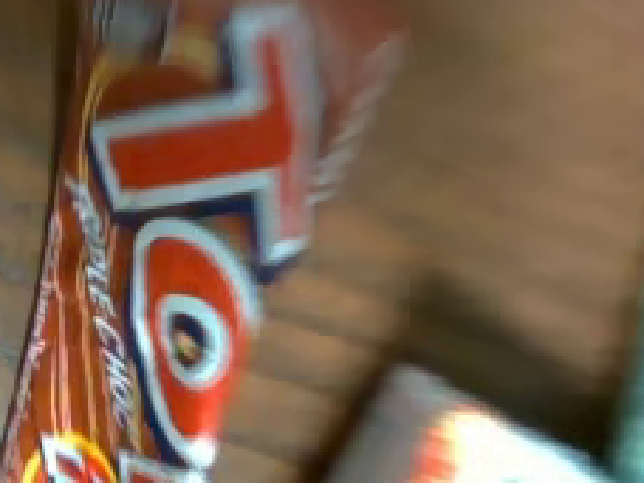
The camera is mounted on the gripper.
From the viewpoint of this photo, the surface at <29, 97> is 5.5in away.
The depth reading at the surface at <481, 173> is 6.9in.
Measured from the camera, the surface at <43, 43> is 5.5in away.
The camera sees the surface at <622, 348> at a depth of 7.8in.
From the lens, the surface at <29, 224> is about 5.6in away.
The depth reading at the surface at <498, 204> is 7.0in.
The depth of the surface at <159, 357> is 4.8in.
